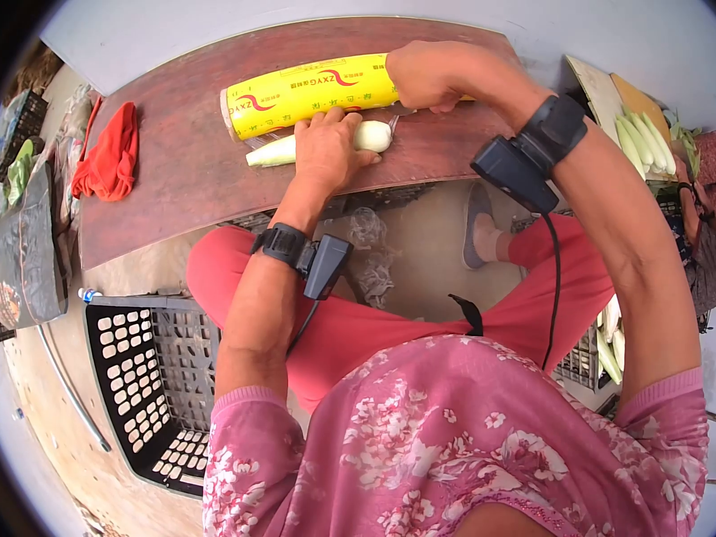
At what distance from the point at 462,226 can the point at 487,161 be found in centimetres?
54.9

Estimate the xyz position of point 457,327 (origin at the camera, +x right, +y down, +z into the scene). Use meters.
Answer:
(0.144, 0.086, 0.375)

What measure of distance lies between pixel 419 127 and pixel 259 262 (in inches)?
12.64

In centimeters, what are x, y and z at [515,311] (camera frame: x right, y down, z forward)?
(23.1, 6.3, 35.6)

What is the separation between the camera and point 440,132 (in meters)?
0.396

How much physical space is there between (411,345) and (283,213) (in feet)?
0.709

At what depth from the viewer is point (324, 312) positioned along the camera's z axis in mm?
349

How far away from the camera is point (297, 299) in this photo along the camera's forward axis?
290mm

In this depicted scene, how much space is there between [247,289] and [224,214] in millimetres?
172

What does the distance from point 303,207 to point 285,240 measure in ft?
0.136

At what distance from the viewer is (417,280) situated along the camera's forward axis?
68.0cm

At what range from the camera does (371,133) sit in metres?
0.339

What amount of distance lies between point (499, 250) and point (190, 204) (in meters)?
0.627

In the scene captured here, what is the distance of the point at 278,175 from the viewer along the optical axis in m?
0.375

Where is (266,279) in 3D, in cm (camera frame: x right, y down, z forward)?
(-9.1, 1.0, 26.4)

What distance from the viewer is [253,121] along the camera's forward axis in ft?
1.008

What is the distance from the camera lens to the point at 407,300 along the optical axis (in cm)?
68.2

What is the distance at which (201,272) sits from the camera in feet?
0.914
